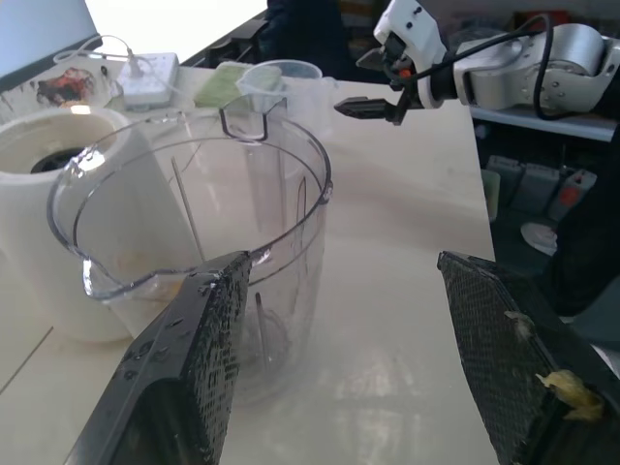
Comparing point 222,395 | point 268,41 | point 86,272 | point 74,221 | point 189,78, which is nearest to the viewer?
point 222,395

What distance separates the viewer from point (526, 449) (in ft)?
0.204

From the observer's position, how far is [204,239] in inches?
11.77

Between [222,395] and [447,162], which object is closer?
[222,395]

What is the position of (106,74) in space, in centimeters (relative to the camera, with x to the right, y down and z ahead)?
(-37.8, -30.2, 71.2)

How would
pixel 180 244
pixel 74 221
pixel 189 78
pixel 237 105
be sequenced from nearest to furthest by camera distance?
1. pixel 74 221
2. pixel 237 105
3. pixel 180 244
4. pixel 189 78

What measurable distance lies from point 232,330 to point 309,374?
237mm

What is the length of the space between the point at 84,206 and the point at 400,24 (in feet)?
1.033

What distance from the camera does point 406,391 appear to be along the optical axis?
29.0 centimetres

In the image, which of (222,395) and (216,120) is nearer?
(222,395)

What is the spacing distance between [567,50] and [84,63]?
0.809 meters

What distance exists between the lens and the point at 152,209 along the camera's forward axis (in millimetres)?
254

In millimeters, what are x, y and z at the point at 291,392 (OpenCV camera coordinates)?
(-12, 120, 290)

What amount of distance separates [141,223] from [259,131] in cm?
10.1

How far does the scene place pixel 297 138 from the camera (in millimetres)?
215

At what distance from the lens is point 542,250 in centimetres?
114.1

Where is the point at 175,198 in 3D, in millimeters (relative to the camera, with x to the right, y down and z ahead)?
(-90, -25, 261)

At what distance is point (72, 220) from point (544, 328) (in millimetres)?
190

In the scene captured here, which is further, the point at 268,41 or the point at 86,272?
the point at 268,41

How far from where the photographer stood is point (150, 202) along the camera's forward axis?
0.819 feet

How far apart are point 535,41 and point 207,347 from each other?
38.2 cm

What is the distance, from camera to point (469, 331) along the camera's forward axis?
0.085 m

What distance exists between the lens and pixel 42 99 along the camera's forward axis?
2.051 ft
